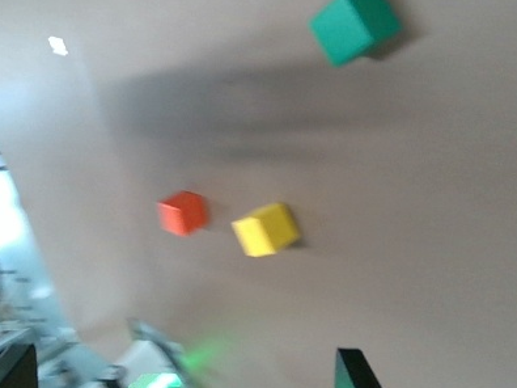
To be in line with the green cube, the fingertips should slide 12.4 cm to the right.
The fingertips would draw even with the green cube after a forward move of 27.1 cm.
